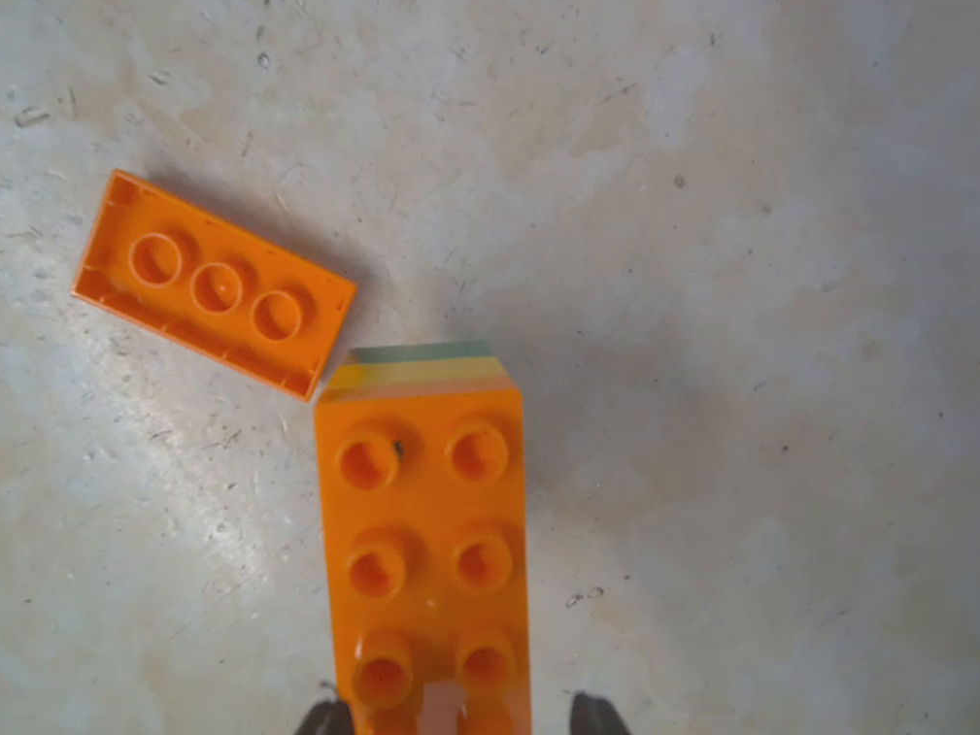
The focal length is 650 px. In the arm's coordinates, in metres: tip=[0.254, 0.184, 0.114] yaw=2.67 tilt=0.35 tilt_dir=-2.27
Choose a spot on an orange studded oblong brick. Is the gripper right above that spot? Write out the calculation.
Orange studded oblong brick: pixel (425, 582)
Going straight down, the gripper lands at: (462, 654)
Offset right in the picture ≈ -0.006 m
Offset up in the picture ≈ 0.012 m
Picture right, in the arm's axes = (cos(yaw), sin(yaw)) = (cos(2.67), sin(2.67)) = (-0.891, 0.454)
Picture up, in the arm's axes = (-sin(yaw), cos(yaw)) = (-0.454, -0.891)
Move = offset right × picture right + offset up × picture up = -0.006 × (-0.891, 0.454) + 0.012 × (-0.454, -0.891) = (0.000, -0.013) m
New position = tip + move = (0.254, 0.184) + (0.000, -0.013) = (0.254, 0.171) m
Distance to move = √(0.000² + (-0.013)²) = 0.013 m
Lined up (within 0.02 m)? 0.013 < 0.02, so yes
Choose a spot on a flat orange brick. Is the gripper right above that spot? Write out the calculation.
Flat orange brick: pixel (215, 285)
Going straight down, the gripper lands at: (462, 654)
Offset right in the picture ≈ -0.060 m
Offset up in the picture ≈ 0.055 m
Picture right, in the arm's axes = (cos(yaw), sin(yaw)) = (cos(2.67), sin(2.67)) = (-0.891, 0.454)
Picture up, in the arm's axes = (-sin(yaw), cos(yaw)) = (-0.454, -0.891)
Move = offset right × picture right + offset up × picture up = -0.060 × (-0.891, 0.454) + 0.055 × (-0.454, -0.891) = (0.028, -0.076) m
New position = tip + move = (0.254, 0.184) + (0.028, -0.076) = (0.282, 0.108) m
Distance to move = √(0.028² + (-0.076)²) = 0.081 m
Lined up (within 0.02 m)? 0.081 ≥ 0.02, so no
